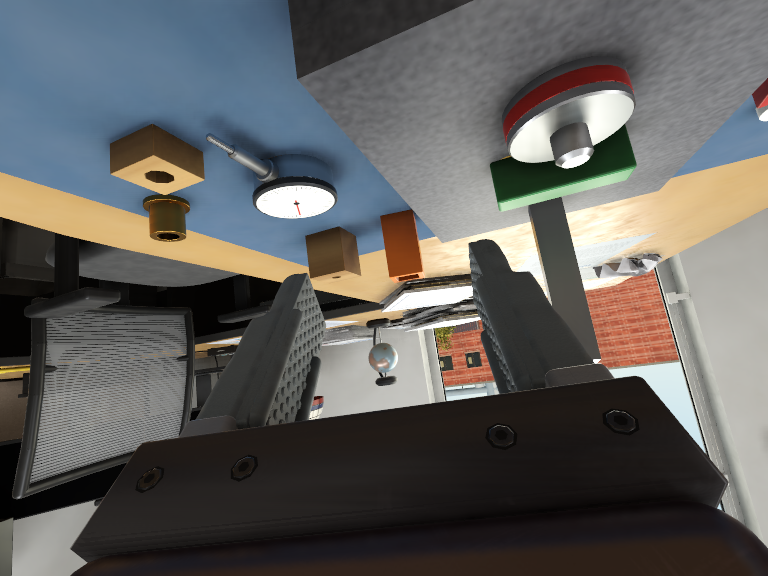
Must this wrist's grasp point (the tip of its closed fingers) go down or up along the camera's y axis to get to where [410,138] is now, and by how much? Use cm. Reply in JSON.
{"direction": "up", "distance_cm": 6.2}

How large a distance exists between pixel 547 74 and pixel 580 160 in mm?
33

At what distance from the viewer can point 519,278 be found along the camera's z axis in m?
0.112

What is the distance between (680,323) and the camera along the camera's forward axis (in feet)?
5.155

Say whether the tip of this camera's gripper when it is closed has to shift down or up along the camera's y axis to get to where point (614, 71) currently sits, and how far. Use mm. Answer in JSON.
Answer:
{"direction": "up", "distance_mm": 71}

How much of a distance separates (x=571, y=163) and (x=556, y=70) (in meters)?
0.033

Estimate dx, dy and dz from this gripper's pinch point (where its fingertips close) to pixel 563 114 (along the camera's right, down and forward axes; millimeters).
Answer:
(59, -60, -26)

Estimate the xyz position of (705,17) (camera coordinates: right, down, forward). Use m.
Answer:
(0.098, -0.083, 0.112)

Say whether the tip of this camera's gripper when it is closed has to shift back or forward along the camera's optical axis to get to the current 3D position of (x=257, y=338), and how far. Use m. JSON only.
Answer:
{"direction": "back", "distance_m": 0.040}

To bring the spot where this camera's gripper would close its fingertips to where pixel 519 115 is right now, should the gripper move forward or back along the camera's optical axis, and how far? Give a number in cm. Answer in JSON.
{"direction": "back", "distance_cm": 2.1}

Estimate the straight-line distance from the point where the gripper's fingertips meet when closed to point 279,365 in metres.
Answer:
0.064

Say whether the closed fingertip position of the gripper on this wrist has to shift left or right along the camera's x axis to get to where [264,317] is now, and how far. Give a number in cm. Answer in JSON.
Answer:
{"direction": "left", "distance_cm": 4.4}

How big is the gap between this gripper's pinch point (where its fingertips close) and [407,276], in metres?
0.216

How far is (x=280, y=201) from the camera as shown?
24.6 centimetres

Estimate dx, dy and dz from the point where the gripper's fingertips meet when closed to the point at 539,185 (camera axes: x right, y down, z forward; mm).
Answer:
(70, -48, 20)

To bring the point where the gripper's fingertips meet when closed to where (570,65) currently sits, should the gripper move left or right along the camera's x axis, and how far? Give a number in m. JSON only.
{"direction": "right", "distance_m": 0.058}

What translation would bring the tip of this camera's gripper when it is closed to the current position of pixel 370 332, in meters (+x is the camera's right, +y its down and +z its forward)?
(-0.068, 0.213, 1.597)

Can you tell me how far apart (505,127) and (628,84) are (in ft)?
0.132

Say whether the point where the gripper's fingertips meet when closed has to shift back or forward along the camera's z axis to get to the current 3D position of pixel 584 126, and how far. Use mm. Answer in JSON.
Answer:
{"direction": "back", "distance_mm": 20}

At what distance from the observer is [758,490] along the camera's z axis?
4.404 ft
